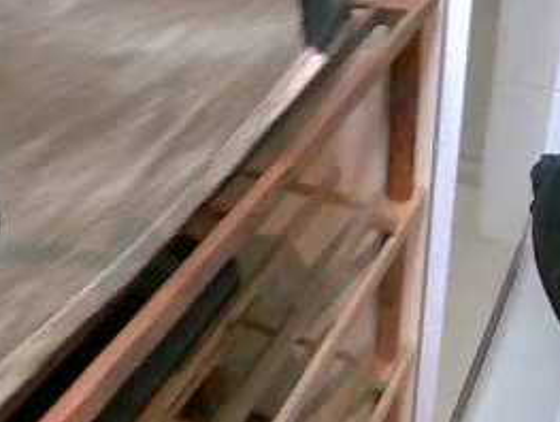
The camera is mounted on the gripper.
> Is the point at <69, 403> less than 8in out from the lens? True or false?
False
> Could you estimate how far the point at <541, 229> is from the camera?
Looks like 105mm.
